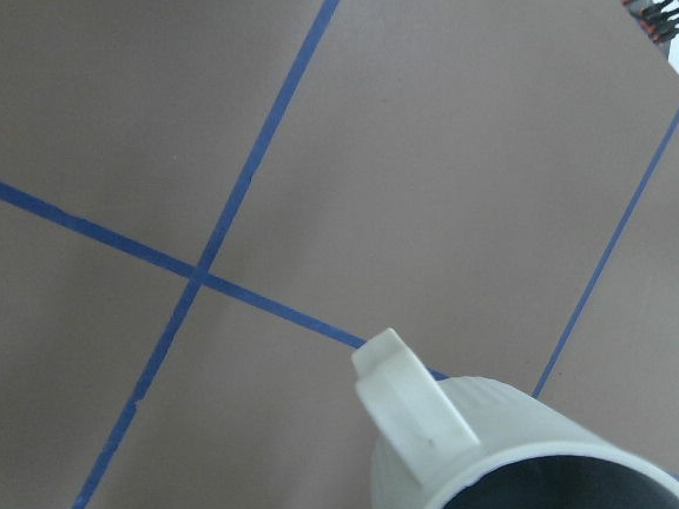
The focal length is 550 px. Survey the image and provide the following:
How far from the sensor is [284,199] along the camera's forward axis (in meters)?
0.426

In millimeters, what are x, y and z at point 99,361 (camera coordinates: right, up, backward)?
(-170, -76, -390)

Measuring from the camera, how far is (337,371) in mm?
480

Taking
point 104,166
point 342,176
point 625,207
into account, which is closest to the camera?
point 104,166

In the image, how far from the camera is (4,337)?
0.362 meters

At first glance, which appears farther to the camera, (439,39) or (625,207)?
(625,207)

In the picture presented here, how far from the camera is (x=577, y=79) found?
529mm

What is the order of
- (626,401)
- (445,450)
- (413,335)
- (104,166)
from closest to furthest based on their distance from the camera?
(445,450), (104,166), (413,335), (626,401)

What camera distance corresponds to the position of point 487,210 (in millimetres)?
515

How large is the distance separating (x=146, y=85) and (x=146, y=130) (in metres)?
0.029

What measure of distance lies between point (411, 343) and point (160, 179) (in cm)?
26.6

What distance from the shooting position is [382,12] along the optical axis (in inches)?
16.87

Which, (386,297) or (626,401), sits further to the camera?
(626,401)

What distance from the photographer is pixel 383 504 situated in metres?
0.154

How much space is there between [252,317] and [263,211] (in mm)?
85

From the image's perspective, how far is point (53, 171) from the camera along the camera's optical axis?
354 millimetres

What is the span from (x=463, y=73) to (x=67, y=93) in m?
0.309

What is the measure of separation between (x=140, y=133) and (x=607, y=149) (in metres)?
0.457

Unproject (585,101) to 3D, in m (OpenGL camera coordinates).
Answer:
(0.243, 0.151, -0.540)

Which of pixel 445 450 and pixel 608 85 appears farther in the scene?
pixel 608 85

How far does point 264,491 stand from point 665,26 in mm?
664

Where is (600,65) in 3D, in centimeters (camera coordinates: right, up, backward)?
(25.8, 18.7, -53.8)

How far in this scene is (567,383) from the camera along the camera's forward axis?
2.031ft
